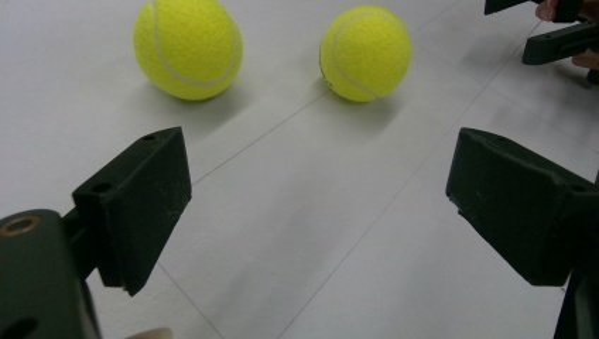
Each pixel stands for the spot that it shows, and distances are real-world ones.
I want to know how far point (198, 280) is from point (488, 218). Round it. 13 cm
Point (472, 276) — depth? Round it. 18 cm
How far back from the lens is point (387, 156)? Round it. 22 cm
Camera-to-point (377, 253) range? Round it. 17 cm
Tell me the distance between the camera and point (198, 280). Round it. 15 cm
Judging from the image, how far is point (472, 276) from point (178, 305)? Round it. 16 cm
For this image, determine the depth of point (178, 305). Round it. 14 cm
I want to know how far point (488, 218) is from the camera. Round it. 8 cm
